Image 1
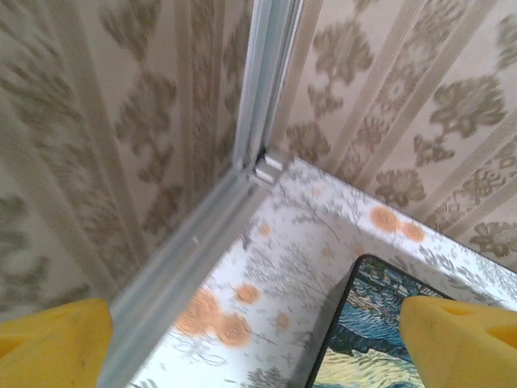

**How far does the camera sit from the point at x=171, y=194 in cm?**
35.3 cm

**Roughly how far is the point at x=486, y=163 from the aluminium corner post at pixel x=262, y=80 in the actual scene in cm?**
27.3 cm

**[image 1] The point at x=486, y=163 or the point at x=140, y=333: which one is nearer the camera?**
the point at x=140, y=333

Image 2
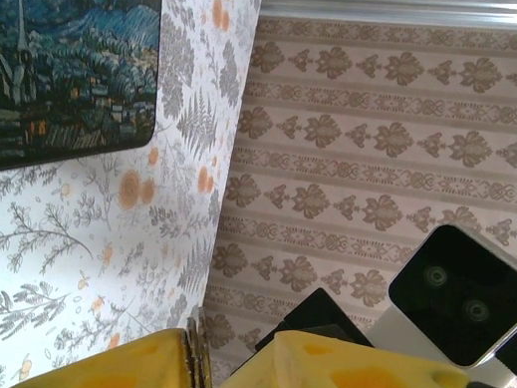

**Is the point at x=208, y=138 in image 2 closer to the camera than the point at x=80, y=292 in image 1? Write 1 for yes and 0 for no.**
0

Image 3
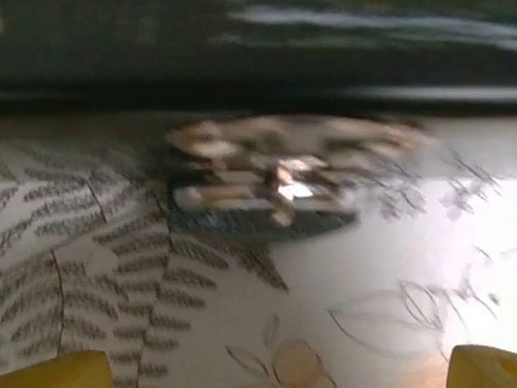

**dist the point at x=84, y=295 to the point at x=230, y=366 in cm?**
3.5 cm

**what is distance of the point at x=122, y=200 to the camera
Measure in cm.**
12.4 cm

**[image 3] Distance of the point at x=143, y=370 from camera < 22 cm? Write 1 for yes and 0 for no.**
1

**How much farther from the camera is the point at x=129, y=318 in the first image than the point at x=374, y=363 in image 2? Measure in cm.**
23.4 cm

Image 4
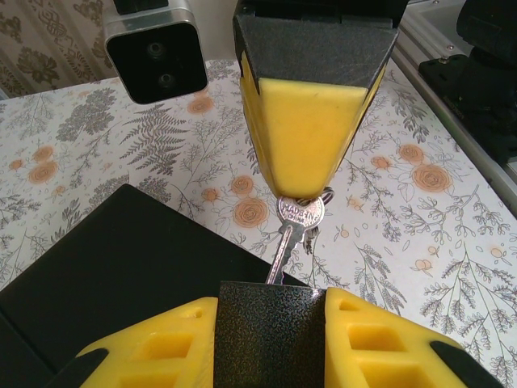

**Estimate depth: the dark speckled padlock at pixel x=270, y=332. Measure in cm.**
8.2 cm

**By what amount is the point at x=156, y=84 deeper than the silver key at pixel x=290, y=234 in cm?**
5.7 cm

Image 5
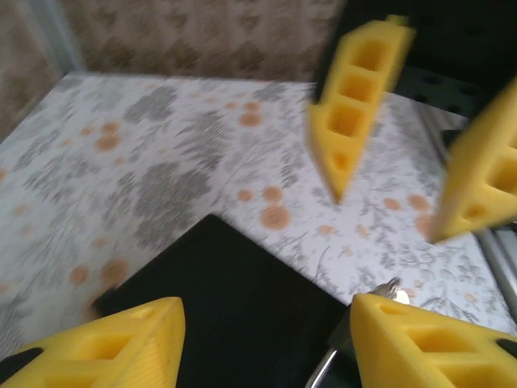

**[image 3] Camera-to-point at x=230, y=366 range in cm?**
12.3 cm

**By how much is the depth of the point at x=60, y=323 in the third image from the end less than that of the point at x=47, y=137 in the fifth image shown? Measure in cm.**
39.7 cm

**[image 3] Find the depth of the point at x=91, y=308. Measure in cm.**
12.2 cm

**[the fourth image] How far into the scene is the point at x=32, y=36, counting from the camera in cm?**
54.5 cm

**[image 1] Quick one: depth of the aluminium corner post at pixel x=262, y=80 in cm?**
38.1 cm

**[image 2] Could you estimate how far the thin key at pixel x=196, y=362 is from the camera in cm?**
8.3 cm

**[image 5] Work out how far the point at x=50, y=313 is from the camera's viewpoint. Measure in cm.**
32.7 cm

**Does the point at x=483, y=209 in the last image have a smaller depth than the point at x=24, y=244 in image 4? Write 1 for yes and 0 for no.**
1

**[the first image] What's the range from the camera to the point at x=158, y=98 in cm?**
25.0 cm

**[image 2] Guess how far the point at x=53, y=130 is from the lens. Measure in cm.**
14.9 cm

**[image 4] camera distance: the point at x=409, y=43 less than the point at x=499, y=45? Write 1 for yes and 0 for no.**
0

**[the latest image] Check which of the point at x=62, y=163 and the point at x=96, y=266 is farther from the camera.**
the point at x=62, y=163

